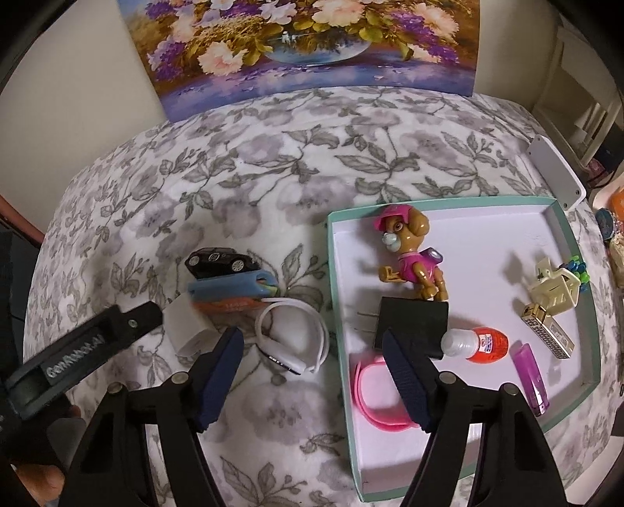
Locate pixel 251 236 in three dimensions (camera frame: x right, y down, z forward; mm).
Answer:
(-58, -31, 230)

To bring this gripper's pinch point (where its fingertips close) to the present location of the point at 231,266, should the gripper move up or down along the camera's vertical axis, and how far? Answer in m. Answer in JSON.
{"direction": "up", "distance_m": 0.038}

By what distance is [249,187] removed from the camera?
252 millimetres

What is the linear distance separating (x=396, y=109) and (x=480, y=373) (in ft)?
1.10

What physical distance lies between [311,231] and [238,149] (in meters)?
0.16

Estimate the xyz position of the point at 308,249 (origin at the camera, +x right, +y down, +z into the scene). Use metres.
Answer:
(-0.002, -0.017, 0.216)

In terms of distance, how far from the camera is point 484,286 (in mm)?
176

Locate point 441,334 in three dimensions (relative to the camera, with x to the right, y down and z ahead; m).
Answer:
(0.089, 0.045, 0.142)

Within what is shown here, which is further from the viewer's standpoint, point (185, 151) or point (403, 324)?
point (185, 151)

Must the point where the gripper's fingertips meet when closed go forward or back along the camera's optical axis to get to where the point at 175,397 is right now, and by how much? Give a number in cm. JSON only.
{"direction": "back", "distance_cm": 6.6}

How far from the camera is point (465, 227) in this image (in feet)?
0.65

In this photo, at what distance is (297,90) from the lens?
0.33 meters

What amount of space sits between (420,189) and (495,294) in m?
0.13

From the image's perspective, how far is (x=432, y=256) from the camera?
0.543 ft

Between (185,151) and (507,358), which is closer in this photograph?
(507,358)

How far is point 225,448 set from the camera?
0.521 feet

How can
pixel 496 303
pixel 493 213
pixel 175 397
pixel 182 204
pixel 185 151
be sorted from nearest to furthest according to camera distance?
pixel 175 397, pixel 496 303, pixel 493 213, pixel 182 204, pixel 185 151

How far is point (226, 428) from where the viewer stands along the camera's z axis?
0.546 feet

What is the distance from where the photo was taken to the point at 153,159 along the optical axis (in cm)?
32.4

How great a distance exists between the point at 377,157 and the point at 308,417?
26.9 centimetres

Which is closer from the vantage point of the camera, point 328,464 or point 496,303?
point 328,464

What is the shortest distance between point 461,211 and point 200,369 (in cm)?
24.1

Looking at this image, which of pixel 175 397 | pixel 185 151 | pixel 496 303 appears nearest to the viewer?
pixel 175 397

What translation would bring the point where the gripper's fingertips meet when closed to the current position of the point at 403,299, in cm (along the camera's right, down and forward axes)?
(6.4, -1.4, 3.0)

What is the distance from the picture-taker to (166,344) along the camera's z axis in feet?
0.66

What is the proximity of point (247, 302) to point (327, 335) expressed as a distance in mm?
67

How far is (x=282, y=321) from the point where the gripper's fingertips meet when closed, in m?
0.07
